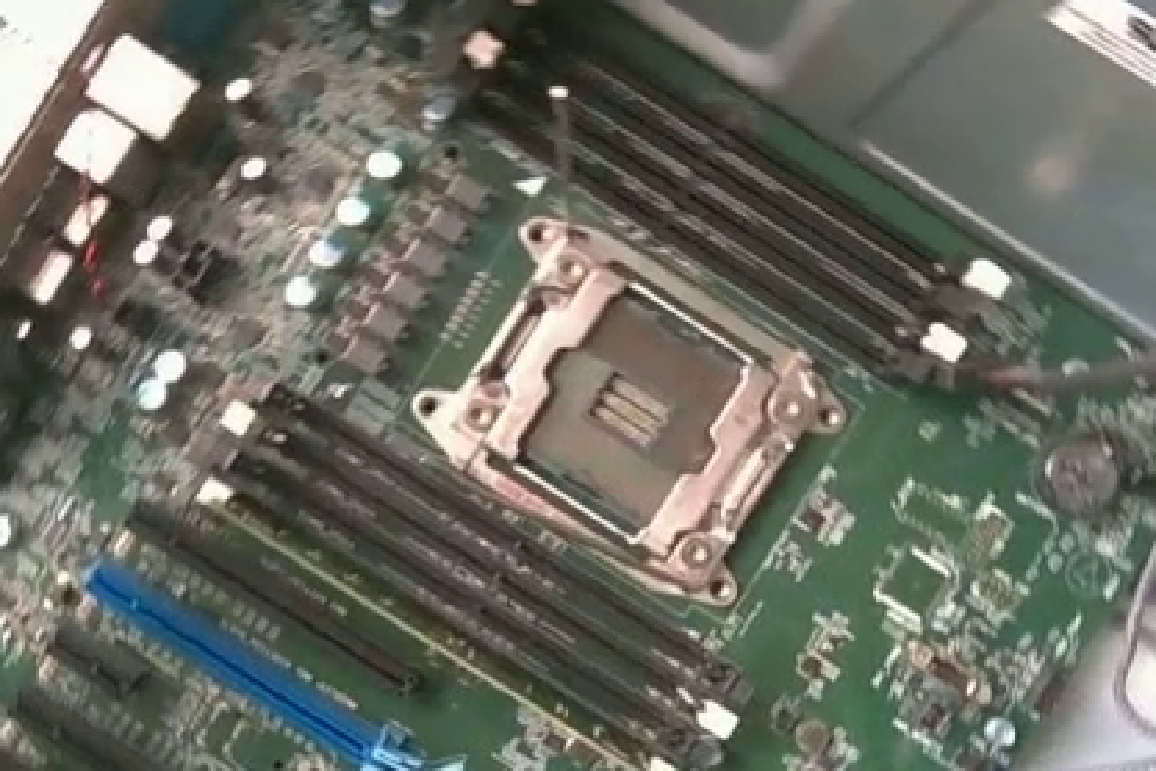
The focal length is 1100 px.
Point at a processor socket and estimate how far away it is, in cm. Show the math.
Position in the image: (627, 409)
Endpoints: (500, 333), (763, 493)
Span in the image = √((763 − 500)² + (493 − 333)²) = 308 px
Actual span ≈ 8.3 cm
Distance = focal length × actual span / span in the image = 1100 × 8.3 / 308 = 29.6 cm
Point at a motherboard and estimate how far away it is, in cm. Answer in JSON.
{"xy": [511, 422], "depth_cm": 29.5}
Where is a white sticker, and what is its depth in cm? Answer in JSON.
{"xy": [1126, 34], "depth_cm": 19.3}
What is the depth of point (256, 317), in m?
0.301
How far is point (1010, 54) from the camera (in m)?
0.219
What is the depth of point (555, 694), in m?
0.299
